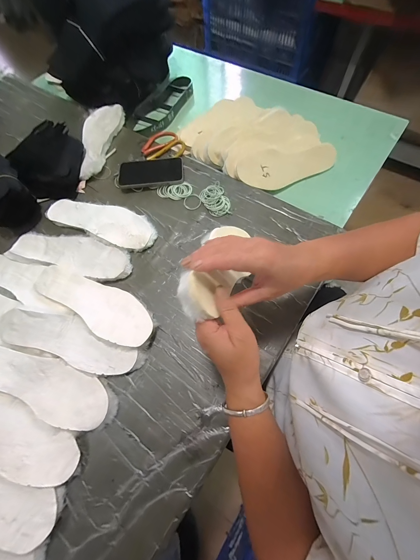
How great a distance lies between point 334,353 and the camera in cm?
26.2

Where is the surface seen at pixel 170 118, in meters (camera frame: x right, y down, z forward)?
(-0.123, -0.499, 0.710)

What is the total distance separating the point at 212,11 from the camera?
130.4 centimetres

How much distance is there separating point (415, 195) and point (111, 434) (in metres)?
1.893

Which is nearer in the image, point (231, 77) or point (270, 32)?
point (231, 77)

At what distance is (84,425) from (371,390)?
40.5 cm

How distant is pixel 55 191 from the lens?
569 millimetres

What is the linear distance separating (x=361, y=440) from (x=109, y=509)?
1.201 feet

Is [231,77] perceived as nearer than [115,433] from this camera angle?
No

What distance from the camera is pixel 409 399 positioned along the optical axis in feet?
0.662

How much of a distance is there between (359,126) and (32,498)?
41.13 inches

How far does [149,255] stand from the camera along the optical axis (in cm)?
50.0

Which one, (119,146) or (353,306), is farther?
(119,146)

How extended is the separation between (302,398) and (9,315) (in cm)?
51.4

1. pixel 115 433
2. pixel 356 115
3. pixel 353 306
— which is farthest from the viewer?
pixel 356 115

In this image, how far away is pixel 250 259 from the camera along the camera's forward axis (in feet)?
0.796

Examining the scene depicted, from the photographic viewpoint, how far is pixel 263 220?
19.47 inches

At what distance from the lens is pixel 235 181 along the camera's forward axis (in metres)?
0.542

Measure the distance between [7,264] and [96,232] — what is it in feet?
0.672

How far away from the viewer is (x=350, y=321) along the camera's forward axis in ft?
0.903

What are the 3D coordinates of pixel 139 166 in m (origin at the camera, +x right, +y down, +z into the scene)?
(-0.174, -0.281, 0.569)

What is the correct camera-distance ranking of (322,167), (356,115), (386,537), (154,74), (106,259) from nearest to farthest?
1. (386,537)
2. (106,259)
3. (322,167)
4. (356,115)
5. (154,74)

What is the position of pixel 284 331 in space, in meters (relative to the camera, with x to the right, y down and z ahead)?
(0.133, 0.092, 0.410)
